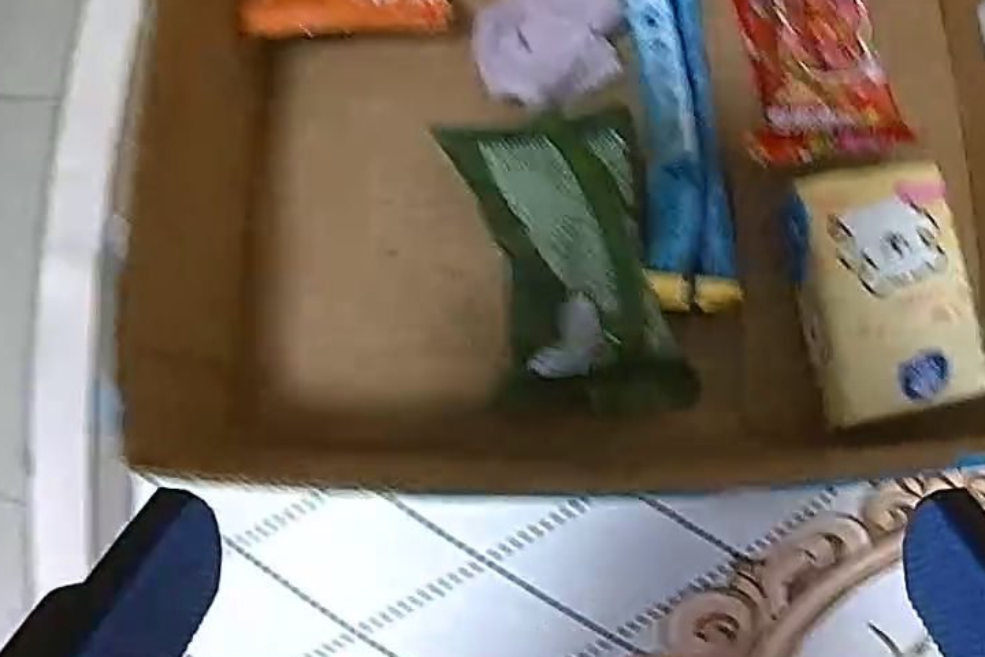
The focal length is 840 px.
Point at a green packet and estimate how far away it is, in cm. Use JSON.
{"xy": [554, 185], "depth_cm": 29.7}
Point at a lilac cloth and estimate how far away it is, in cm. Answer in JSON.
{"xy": [539, 43], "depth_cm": 32.0}
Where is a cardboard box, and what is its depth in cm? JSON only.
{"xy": [312, 284], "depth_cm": 32.4}
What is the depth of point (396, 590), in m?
0.31
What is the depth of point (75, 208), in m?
0.33
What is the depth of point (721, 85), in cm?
35.5
